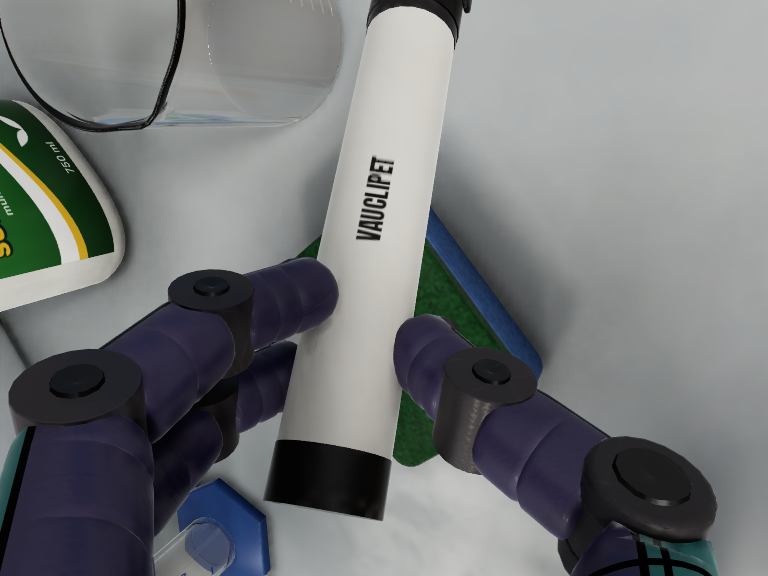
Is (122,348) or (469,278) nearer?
(122,348)

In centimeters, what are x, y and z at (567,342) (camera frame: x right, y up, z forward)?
(7.1, -2.1, 23.6)

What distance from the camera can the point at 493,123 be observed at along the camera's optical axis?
22.7cm

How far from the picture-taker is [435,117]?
10.5 centimetres

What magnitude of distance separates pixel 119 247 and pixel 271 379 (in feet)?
0.82

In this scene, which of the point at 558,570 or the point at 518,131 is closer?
the point at 518,131

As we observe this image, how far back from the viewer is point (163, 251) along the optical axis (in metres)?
0.31

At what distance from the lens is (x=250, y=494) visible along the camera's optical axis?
12.78 inches

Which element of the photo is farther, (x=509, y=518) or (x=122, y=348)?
(x=509, y=518)

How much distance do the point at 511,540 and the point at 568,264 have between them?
12.6 centimetres

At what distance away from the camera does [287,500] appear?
0.260 ft

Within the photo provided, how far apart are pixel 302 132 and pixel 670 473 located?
22.3 cm

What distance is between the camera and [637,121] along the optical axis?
0.682ft

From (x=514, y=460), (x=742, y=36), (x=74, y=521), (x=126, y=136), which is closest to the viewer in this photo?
(x=74, y=521)

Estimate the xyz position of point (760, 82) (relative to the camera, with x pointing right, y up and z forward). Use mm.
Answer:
(118, 64, 191)

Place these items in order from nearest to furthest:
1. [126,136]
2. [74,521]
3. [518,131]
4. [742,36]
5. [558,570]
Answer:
[74,521]
[742,36]
[518,131]
[558,570]
[126,136]

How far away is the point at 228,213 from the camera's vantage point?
286 millimetres

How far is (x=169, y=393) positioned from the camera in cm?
6.4

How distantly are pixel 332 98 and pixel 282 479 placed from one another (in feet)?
0.65

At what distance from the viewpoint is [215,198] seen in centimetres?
28.7

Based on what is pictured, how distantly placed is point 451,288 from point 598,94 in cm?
8.4

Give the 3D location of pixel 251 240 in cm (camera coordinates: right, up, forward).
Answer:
(-6.2, 2.2, 28.4)

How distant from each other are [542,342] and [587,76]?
0.325ft
